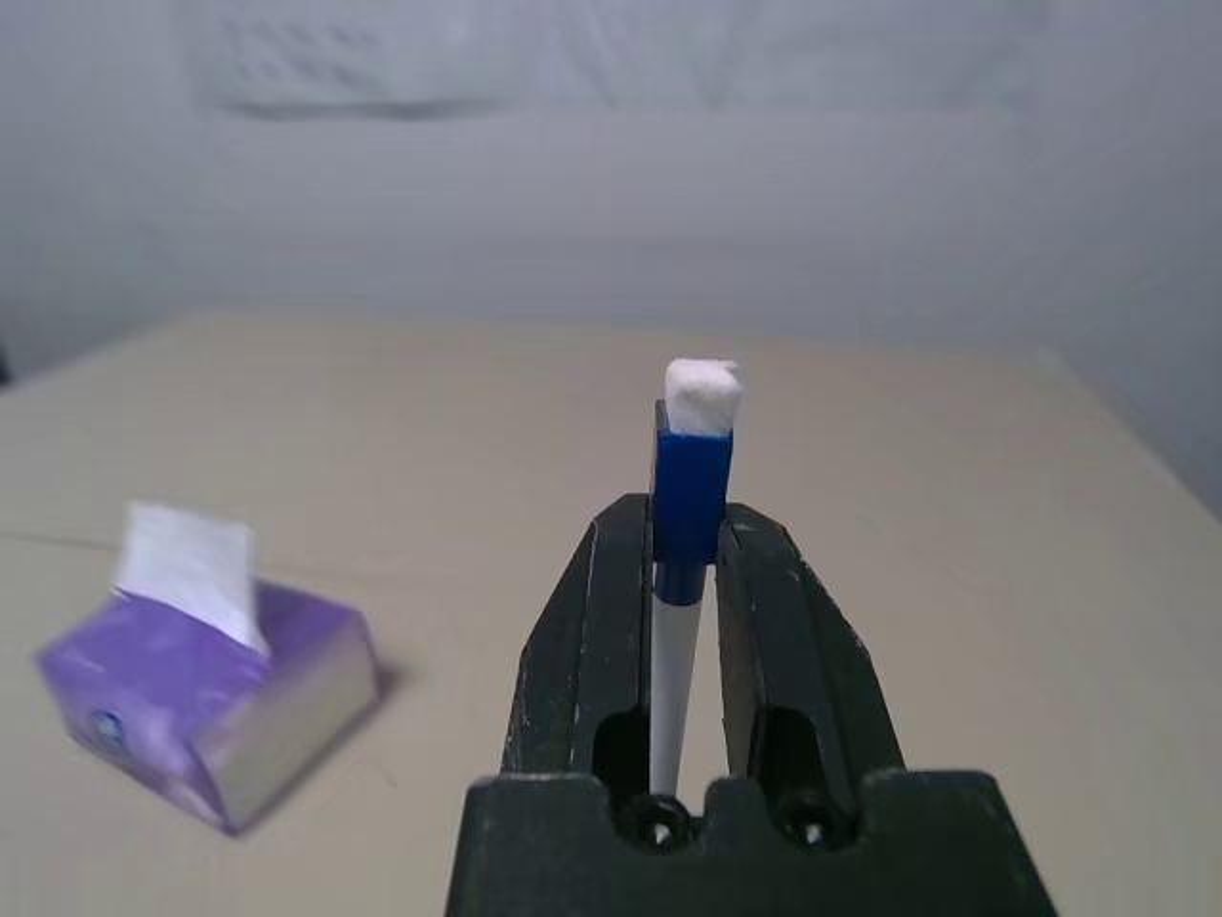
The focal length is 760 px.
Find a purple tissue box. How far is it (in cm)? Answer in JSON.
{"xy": [214, 725], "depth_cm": 31.3}
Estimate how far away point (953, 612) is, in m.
0.477
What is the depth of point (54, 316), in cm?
159.3
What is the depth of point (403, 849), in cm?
32.5
